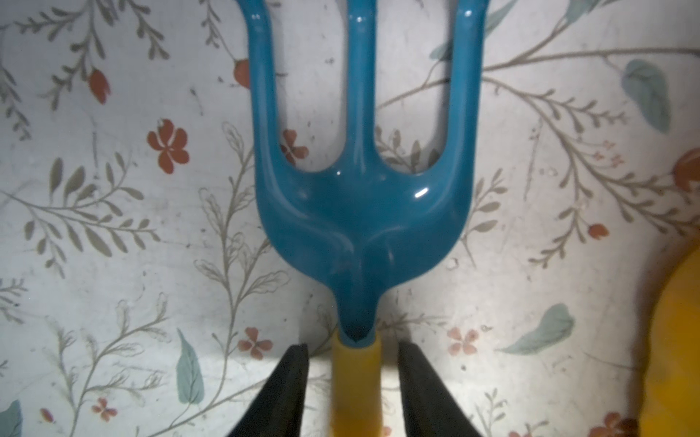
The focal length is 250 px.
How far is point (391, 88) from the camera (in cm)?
7.9
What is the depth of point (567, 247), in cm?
8.3
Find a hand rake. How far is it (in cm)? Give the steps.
Pixel: (360, 211)
Edge pixels: (260, 218), (467, 218)
Size in pixels = 467 − 260 = 207 px
True size ≈ 6.9 cm
Depth = focal length × true size ÷ size in pixels = 250 × 6.9 ÷ 207 = 8.3 cm
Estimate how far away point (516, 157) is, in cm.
7.9
